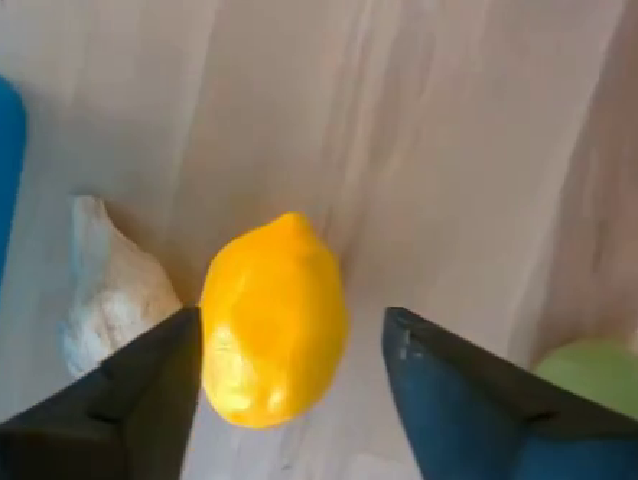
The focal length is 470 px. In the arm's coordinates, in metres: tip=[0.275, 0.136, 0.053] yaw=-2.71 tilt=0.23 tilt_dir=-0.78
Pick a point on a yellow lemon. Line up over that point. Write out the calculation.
Yellow lemon: at (273, 304)
Spot straight below the gripper: (298, 306)
Offset right in the picture ≈ -0.008 m
Offset up in the picture ≈ 0.000 m
Picture right, in the arm's axes = (cos(yaw), sin(yaw)) = (cos(-2.71), sin(-2.71)) = (-0.908, -0.418)
Picture up, in the arm's axes = (-sin(yaw), cos(yaw)) = (0.418, -0.908)
Move = offset right · picture right + offset up · picture up = -0.008 · (-0.908, -0.418) + 0.000 · (0.418, -0.908) = (0.007, 0.003) m
Goal = tip + move = (0.275, 0.136) + (0.007, 0.003) = (0.282, 0.139) m
Distance to move = √(0.007² + 0.003²) = 0.008 m
Lined up already (within 0.02 m)? 0.008 < 0.02, so yes
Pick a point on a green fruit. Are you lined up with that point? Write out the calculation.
Green fruit: at (591, 367)
Spot straight below the gripper: (298, 306)
Offset right in the picture ≈ 0.095 m
Offset up in the picture ≈ -0.025 m
Picture right, in the arm's axes = (cos(yaw), sin(yaw)) = (cos(-2.71), sin(-2.71)) = (-0.908, -0.418)
Picture up, in the arm's axes = (-sin(yaw), cos(yaw)) = (0.418, -0.908)
Move = offset right · picture right + offset up · picture up = 0.095 · (-0.908, -0.418) + (-0.025) · (0.418, -0.908) = (-0.097, -0.017) m
Goal = tip + move = (0.275, 0.136) + (-0.097, -0.017) = (0.178, 0.119) m
Distance to move = √((-0.097)² + (-0.017)²) = 0.098 m
Lined up (within 0.02 m)? 0.098 ≥ 0.02, so no
